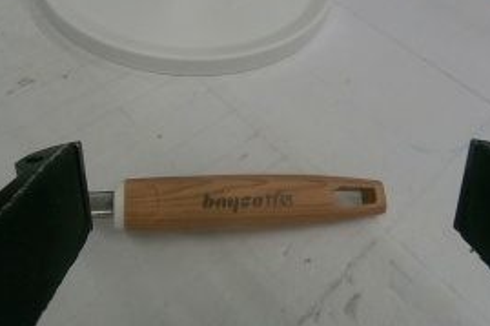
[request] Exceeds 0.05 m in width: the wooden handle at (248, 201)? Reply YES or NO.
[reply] NO
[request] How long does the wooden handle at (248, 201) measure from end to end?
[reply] Around 0.119 m
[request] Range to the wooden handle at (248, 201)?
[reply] Around 0.164 m
